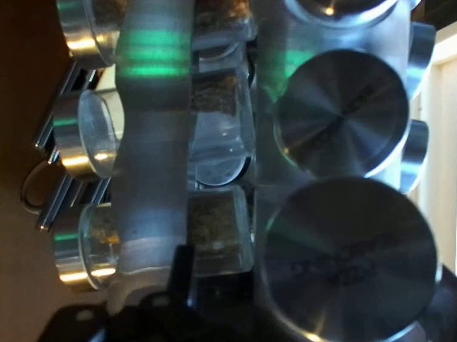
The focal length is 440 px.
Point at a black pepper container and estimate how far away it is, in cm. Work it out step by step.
Location: (349, 262)
Edges: (260, 265), (437, 265)
Size in the image = 437 - 260 = 177 px
Real size: about 4.6 cm
Depth = focal length * real size / size in the image = 440 * 4.6 / 177 = 11.4 cm
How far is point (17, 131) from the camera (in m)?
0.560
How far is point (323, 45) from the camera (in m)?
0.179
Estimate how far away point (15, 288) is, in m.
0.567
